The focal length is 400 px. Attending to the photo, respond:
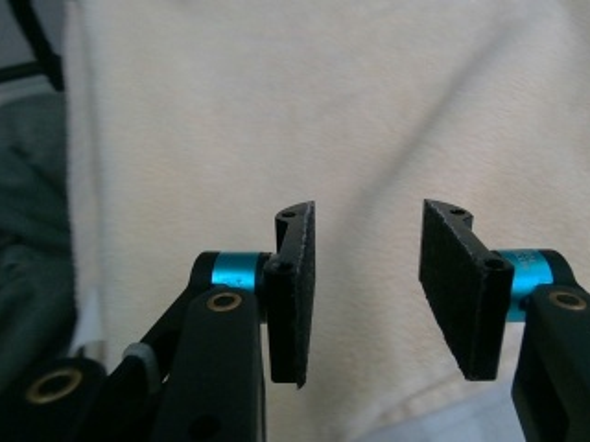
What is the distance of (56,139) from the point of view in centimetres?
33.7

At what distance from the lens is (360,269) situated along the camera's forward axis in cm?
17.4

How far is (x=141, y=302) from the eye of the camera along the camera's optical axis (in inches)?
6.94

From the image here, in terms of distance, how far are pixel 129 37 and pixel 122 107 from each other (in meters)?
0.07

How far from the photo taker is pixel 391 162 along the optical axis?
20.5cm

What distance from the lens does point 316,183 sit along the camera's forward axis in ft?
0.67

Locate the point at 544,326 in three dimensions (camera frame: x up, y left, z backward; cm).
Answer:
(-1.7, -4.0, -6.1)

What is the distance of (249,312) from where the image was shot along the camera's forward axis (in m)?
0.07

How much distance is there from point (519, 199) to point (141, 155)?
0.648 ft

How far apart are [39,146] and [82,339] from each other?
22.8cm

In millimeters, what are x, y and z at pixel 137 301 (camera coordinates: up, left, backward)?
(-34, 67, -177)

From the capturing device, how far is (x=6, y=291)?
0.28m

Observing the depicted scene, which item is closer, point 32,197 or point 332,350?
point 332,350

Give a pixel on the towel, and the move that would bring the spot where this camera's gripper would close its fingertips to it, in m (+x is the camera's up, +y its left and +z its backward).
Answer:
[353, 111], offset (0.070, -0.016, -0.118)

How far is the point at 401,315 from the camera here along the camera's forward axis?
6.33 inches

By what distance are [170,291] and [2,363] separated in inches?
4.98

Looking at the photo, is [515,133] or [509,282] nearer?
[509,282]

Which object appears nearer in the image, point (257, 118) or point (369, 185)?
point (369, 185)
